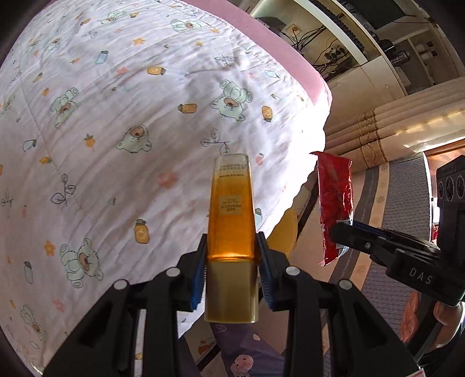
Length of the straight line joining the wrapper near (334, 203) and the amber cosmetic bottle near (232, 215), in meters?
About 0.097m.
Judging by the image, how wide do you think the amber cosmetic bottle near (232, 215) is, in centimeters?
About 3.0cm.
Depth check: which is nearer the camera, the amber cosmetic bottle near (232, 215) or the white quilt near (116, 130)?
The amber cosmetic bottle.
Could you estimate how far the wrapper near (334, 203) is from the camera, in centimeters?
About 14.2cm.
